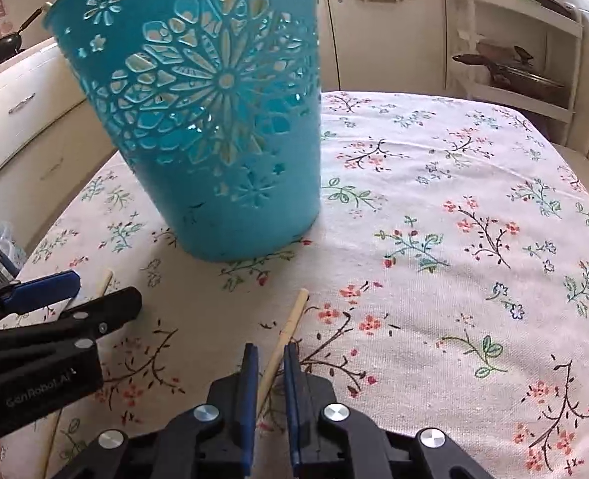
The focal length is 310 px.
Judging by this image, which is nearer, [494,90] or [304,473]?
[304,473]

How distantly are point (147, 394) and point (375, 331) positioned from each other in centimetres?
10.9

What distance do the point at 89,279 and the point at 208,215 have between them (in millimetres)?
112

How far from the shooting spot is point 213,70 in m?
0.096

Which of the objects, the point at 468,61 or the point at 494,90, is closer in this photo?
the point at 468,61

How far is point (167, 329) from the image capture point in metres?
0.143

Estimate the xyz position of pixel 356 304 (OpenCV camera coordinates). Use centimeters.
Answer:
(2.9, 3.0, 14.1)

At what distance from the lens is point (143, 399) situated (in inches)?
4.54

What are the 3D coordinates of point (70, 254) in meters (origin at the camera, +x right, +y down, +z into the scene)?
(-0.181, 0.006, 0.201)

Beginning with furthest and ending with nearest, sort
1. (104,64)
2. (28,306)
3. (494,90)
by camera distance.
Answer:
(494,90)
(28,306)
(104,64)

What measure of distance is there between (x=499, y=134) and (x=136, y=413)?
360mm

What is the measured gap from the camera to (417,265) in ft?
0.499

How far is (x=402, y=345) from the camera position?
0.399ft

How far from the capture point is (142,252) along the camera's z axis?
0.189 metres

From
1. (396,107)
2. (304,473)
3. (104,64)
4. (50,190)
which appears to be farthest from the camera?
(50,190)

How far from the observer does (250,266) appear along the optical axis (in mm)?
167

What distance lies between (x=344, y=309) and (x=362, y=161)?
132mm

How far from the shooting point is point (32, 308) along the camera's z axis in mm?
132

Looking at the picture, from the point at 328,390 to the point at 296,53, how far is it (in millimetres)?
127

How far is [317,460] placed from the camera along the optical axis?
0.198 ft

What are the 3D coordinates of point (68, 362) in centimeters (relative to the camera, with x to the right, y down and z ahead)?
(-7.5, 3.9, 7.6)

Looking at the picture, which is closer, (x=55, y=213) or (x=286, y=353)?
(x=286, y=353)
